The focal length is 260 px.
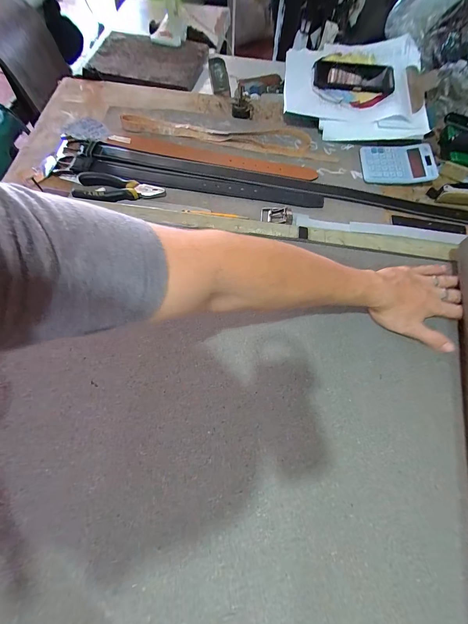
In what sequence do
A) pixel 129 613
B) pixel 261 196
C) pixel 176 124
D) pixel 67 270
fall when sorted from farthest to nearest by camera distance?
pixel 176 124, pixel 261 196, pixel 129 613, pixel 67 270

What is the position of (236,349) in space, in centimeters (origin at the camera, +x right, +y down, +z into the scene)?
(0.3, 5.2, 36.6)

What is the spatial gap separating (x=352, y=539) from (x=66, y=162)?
29.32 inches

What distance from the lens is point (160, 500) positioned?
0.984 feet

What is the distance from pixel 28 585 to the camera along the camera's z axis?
0.269 m

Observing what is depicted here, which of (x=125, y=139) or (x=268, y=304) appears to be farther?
(x=125, y=139)

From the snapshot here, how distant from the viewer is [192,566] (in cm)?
27.9

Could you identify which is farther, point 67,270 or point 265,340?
point 265,340

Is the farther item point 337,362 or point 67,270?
point 337,362

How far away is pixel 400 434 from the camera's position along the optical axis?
1.086 feet

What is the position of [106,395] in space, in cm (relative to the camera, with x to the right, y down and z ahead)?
(-16.6, 10.9, 34.0)

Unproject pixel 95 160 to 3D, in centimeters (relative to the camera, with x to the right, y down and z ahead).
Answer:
(-26.5, -29.1, 50.3)

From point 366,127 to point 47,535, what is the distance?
825mm

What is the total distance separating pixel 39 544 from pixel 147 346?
23.4cm

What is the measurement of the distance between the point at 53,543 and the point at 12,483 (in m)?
0.081

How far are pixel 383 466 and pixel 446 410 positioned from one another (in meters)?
0.111

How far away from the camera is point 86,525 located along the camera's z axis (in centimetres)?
28.8

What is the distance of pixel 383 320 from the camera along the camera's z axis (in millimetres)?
370

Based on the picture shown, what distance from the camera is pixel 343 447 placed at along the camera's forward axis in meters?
0.324

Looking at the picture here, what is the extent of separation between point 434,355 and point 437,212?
0.308m

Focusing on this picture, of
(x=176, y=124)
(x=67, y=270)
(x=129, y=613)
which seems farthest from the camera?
(x=176, y=124)

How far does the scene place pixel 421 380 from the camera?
0.353 meters

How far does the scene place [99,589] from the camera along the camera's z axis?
0.270 meters
